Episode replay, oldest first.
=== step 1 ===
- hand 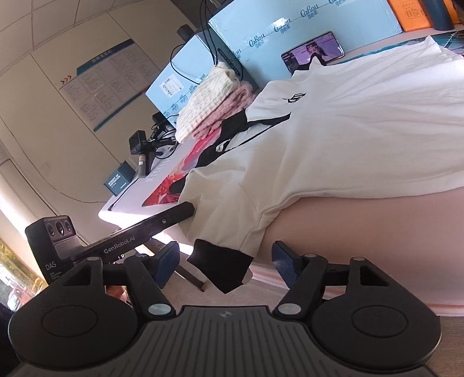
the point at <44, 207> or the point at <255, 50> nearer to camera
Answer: point at <255, 50>
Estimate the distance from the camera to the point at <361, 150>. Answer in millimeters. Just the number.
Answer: 170
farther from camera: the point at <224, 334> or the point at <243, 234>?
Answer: point at <243, 234>
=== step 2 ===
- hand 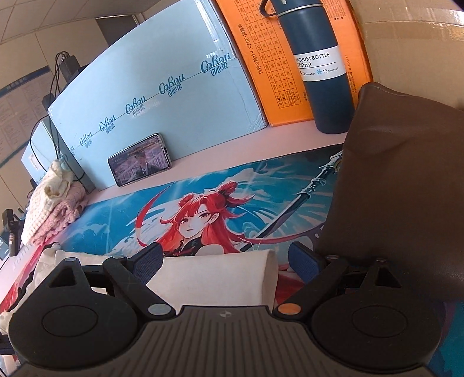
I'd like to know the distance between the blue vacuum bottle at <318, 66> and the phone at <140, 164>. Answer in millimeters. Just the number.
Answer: 385
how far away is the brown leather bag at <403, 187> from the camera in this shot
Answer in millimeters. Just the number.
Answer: 111
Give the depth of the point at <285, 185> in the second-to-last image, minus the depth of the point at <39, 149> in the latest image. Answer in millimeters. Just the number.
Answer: -326
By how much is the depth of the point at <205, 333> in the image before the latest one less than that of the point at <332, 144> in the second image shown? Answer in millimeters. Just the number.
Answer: 217
